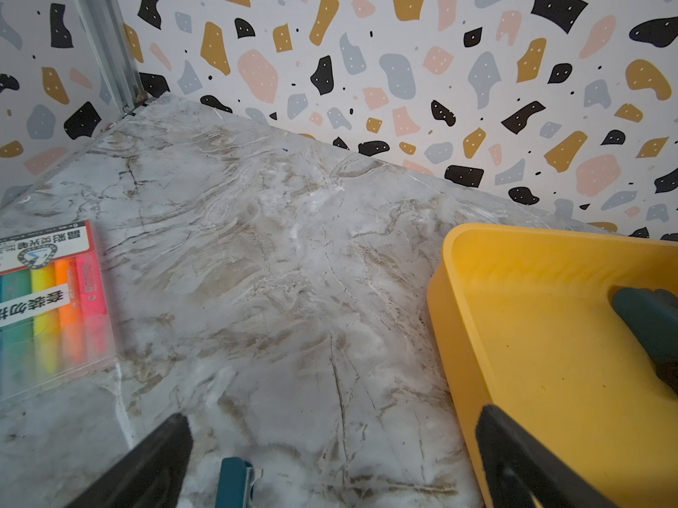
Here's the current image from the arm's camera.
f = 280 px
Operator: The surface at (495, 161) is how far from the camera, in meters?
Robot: I'd estimate 0.421 m.
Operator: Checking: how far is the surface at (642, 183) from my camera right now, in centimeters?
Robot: About 41.1 cm from the camera.
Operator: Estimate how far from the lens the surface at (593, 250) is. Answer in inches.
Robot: It's about 11.8 in away.
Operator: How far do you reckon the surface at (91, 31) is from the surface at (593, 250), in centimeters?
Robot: Straight line: 62.2 cm.
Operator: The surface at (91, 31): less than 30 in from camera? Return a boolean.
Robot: True
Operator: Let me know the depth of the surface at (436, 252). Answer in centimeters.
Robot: It's about 33.6 cm away.
